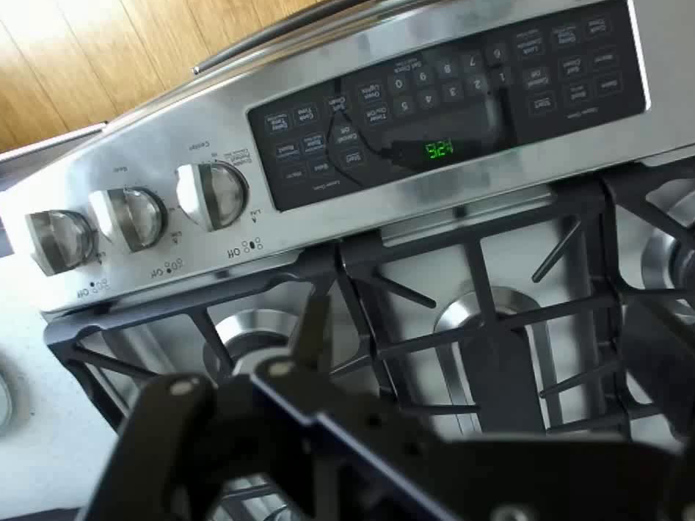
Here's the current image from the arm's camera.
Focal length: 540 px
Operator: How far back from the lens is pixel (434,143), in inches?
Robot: ~16.3 in
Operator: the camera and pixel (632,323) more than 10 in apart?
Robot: No
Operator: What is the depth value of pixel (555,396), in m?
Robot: ~0.541 m
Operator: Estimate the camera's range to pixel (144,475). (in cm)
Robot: ~8.8 cm
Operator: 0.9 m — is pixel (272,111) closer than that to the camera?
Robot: Yes
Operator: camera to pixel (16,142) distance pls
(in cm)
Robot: ~140.1 cm
